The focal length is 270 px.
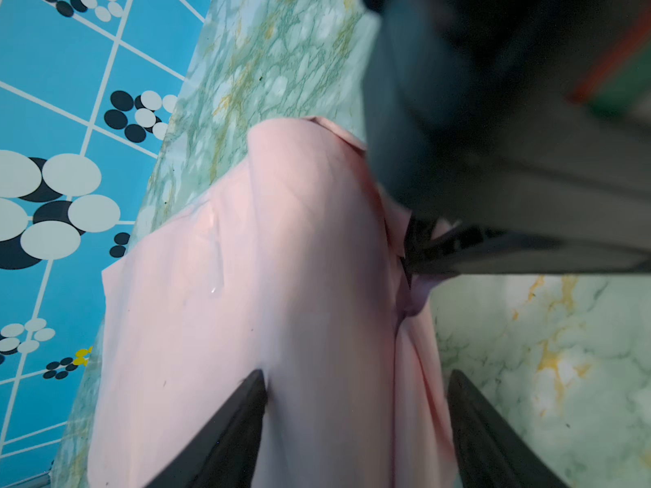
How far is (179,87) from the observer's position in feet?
1.41

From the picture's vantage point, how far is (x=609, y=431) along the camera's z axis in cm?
9.1

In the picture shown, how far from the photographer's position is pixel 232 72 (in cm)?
30.6

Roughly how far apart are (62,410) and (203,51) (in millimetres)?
599

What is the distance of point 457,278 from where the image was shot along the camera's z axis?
13.0 cm

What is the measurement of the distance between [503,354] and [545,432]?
0.03 m

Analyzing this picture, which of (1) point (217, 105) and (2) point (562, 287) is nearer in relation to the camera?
(2) point (562, 287)

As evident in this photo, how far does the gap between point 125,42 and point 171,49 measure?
5.1 centimetres

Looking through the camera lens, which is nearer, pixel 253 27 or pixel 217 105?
pixel 253 27

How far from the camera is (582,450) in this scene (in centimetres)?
9.5

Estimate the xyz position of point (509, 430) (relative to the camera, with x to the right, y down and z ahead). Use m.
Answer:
(0.046, 0.044, 0.066)

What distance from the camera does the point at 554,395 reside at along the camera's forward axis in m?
0.10

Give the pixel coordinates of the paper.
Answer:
[307,261]

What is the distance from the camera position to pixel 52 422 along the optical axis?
53.9 cm

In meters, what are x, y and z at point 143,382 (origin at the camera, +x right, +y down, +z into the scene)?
(-0.100, 0.072, 0.172)

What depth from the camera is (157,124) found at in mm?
435

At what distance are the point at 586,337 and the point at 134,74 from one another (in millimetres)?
533

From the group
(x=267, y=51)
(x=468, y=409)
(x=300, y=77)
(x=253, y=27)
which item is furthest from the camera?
(x=253, y=27)
